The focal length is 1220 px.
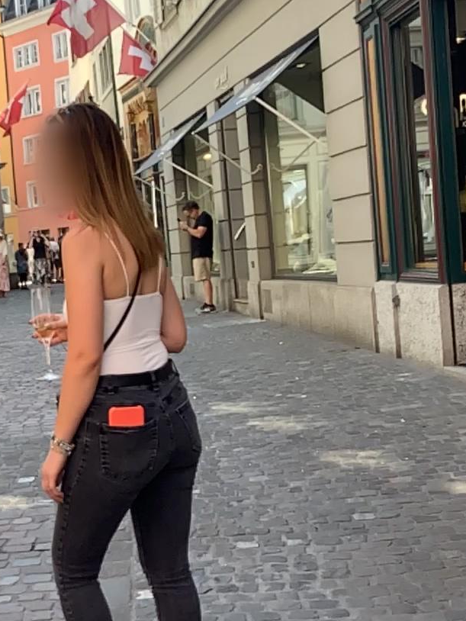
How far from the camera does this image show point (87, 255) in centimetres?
282

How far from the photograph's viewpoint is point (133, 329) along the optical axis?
9.07ft

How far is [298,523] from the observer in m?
4.90

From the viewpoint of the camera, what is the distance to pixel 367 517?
4905 millimetres

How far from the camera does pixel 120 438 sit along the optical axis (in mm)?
2764

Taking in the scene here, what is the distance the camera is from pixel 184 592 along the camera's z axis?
293 cm

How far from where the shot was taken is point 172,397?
2872mm
